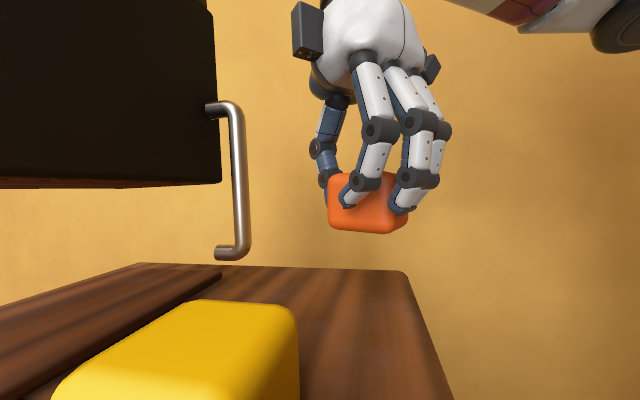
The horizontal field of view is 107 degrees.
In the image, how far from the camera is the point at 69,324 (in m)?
0.171

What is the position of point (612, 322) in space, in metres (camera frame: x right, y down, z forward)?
(0.904, 0.379, 0.742)

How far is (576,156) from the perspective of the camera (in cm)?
74.2

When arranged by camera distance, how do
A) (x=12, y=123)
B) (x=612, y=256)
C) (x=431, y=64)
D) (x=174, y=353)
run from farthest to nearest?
(x=612, y=256) → (x=431, y=64) → (x=12, y=123) → (x=174, y=353)

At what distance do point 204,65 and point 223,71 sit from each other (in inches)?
35.28

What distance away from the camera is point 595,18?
248mm

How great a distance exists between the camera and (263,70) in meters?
0.951

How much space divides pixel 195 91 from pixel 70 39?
9.6cm

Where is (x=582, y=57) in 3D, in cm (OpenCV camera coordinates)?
(79.5, -43.1, 72.7)

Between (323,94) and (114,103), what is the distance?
0.486ft

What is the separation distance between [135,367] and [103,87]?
162mm

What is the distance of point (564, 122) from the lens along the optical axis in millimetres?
745

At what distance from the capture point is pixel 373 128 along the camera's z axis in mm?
145

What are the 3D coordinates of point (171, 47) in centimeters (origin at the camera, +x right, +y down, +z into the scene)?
(-12.3, -12.6, 19.8)

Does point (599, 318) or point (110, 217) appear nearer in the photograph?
point (599, 318)

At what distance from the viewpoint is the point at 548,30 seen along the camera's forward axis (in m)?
0.262

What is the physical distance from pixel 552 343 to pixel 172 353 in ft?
3.762

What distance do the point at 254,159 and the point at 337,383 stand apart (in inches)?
36.84

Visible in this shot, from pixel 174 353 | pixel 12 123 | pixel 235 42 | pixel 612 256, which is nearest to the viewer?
pixel 174 353

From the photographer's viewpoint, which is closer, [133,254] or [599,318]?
[599,318]

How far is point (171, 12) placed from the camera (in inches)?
7.86

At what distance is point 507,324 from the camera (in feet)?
2.644

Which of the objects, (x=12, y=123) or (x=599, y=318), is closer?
(x=12, y=123)
